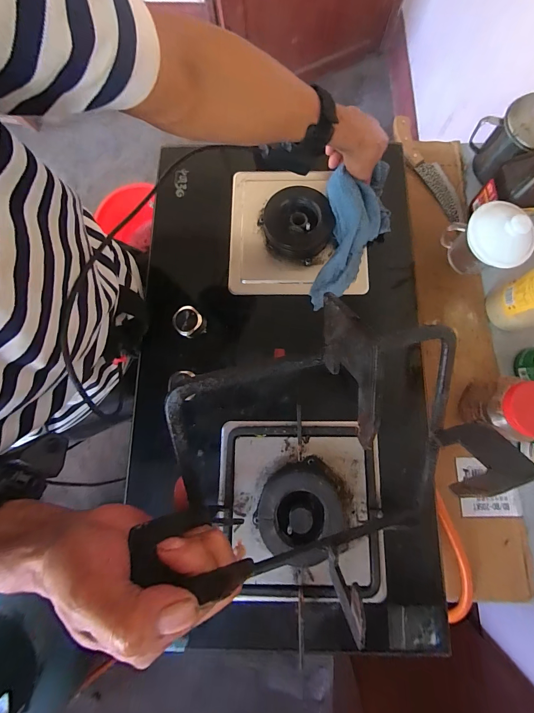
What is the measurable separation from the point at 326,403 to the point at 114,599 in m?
0.332

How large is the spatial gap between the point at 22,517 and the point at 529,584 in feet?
2.139

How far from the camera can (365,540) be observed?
0.431m

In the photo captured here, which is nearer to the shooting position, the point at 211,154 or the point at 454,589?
the point at 454,589

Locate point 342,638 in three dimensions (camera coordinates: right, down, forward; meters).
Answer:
(0.097, 0.340, 0.427)

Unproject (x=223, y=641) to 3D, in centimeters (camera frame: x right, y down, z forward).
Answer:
(-4.9, 34.4, 43.7)

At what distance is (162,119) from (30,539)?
1.021 ft

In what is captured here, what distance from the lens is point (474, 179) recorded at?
0.545 m

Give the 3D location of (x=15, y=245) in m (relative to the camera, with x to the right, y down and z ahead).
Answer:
(-0.167, -0.077, 0.212)

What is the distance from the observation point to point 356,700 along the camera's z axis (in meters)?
1.171

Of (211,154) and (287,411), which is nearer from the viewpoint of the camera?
(287,411)

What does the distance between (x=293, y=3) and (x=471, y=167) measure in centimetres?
121.6

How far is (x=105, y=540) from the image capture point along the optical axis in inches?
8.01

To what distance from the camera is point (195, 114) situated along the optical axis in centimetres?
24.3

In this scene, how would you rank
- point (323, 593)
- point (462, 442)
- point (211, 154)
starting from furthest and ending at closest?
point (211, 154), point (323, 593), point (462, 442)

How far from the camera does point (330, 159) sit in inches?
17.79

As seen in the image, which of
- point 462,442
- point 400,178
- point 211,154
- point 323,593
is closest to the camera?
point 462,442

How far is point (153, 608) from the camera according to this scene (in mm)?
165

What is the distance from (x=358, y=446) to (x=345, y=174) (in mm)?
383

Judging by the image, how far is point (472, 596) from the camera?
49.2cm

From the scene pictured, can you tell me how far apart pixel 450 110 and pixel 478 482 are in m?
1.511

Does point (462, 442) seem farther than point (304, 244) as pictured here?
No

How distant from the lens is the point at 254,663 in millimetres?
1356
